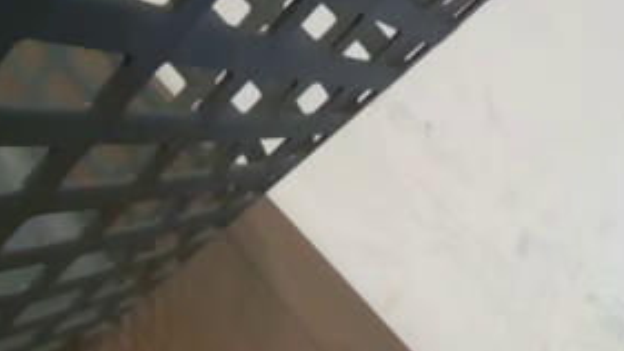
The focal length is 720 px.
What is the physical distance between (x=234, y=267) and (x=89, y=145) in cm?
38.7

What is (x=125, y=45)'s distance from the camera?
11.7cm

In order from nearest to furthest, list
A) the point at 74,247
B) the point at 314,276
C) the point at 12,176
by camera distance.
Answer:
1. the point at 12,176
2. the point at 74,247
3. the point at 314,276

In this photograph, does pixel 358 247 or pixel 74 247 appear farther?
pixel 358 247

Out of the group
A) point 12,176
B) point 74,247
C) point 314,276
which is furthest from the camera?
point 314,276

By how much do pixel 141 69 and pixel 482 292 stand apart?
52.5cm

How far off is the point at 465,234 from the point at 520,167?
6.9cm

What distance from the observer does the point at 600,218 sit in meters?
0.579

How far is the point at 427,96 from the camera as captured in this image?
0.612 m

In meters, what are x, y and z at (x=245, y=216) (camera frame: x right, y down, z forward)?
(-0.056, 0.034, 0.592)

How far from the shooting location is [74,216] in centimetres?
17.1

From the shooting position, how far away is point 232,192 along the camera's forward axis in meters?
0.239

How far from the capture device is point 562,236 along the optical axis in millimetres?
588

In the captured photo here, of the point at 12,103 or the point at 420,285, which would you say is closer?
the point at 12,103

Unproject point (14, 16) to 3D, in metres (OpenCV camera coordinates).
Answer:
(-0.039, -0.021, 0.092)

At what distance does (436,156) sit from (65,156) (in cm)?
50.3

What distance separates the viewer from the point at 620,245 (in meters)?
0.576

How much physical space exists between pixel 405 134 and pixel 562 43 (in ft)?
0.446

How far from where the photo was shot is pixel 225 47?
0.465 feet

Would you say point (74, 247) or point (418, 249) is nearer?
point (74, 247)

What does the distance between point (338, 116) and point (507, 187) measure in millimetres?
391

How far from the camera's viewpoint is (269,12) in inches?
5.89

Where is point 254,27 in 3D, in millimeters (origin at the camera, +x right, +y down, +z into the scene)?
(-12, -29, 148)
